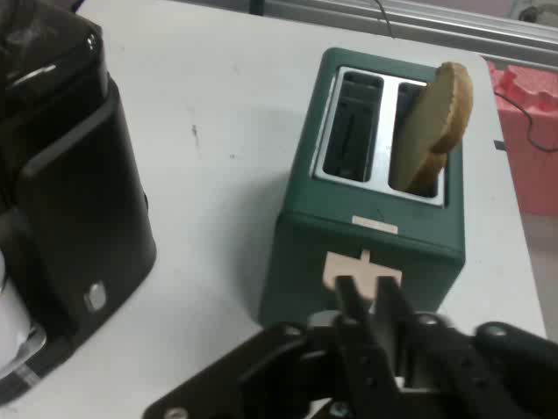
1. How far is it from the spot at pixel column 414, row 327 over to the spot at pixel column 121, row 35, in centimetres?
69.2 cm
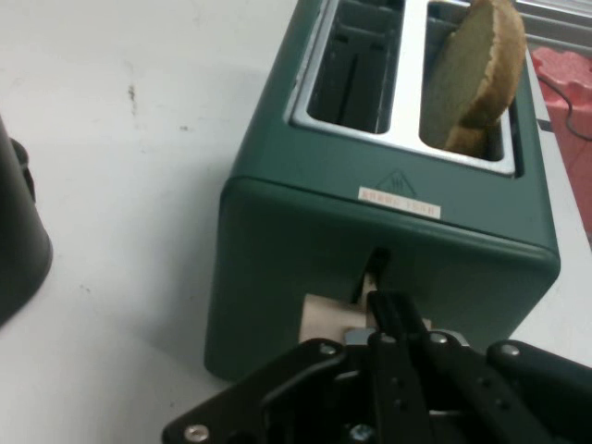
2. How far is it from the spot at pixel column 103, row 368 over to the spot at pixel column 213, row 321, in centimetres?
8.7 cm
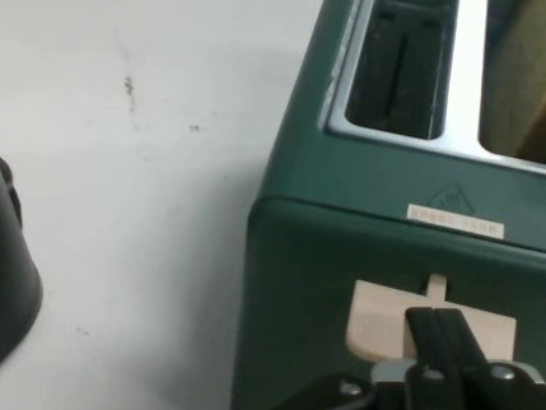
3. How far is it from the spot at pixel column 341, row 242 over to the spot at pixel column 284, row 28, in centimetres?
37.6 cm
